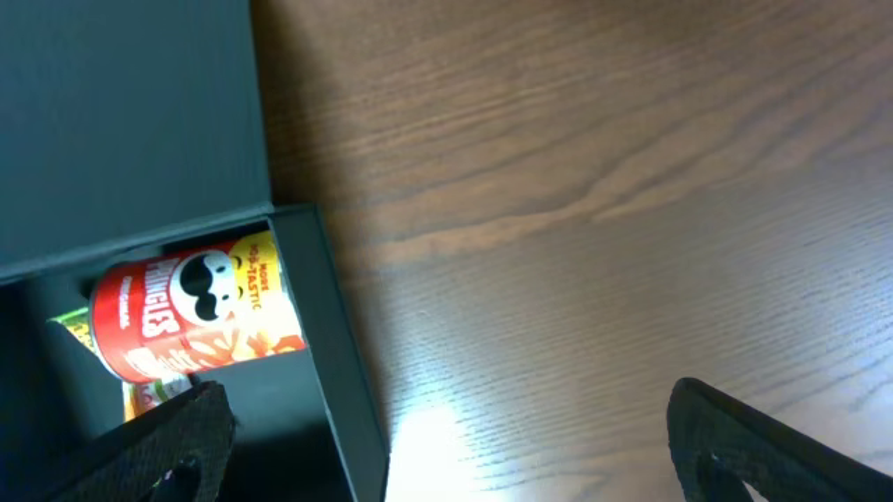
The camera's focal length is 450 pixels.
With respect to the gripper tips, the lateral displacement of the can at (x=193, y=313) is 12.1 cm to the left.
Along the gripper's pointing direction, the can at (x=193, y=313) lies ahead of the fingertips by 11.2 cm.
